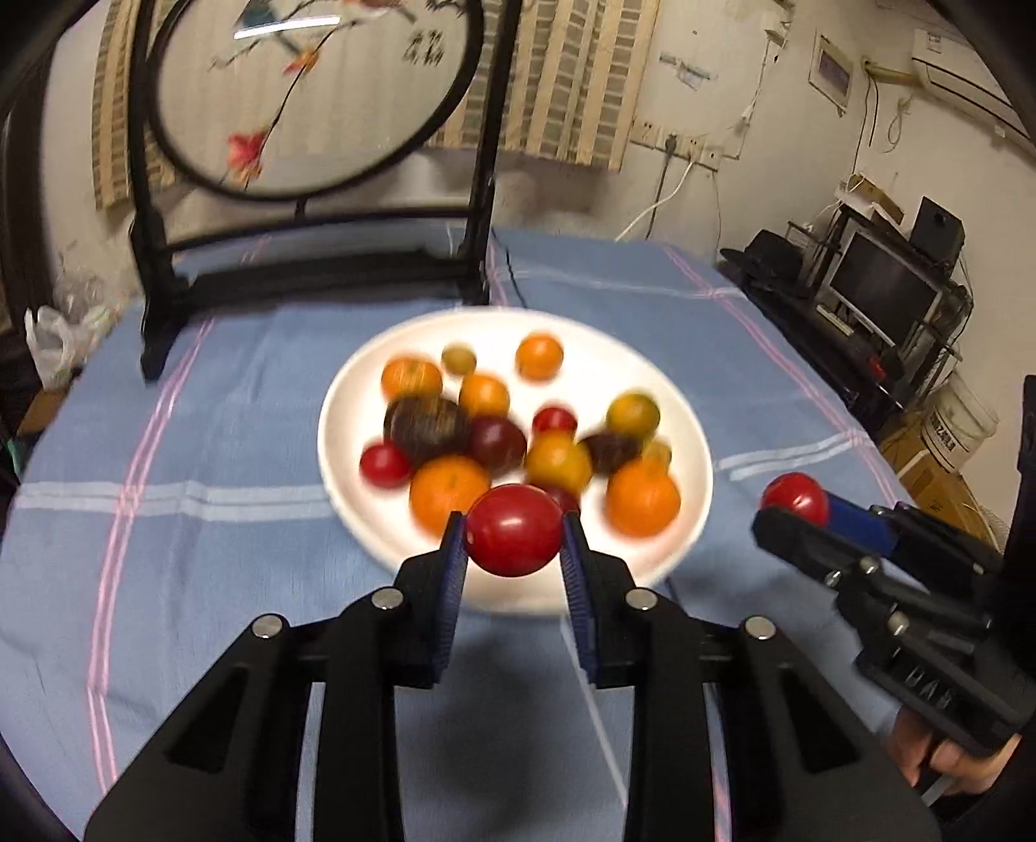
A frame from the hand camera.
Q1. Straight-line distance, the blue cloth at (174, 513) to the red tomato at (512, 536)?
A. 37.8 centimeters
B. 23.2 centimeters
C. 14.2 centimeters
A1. B

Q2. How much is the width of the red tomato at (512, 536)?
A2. 2.7 centimeters.

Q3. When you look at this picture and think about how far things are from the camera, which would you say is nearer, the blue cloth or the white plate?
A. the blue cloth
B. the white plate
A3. A

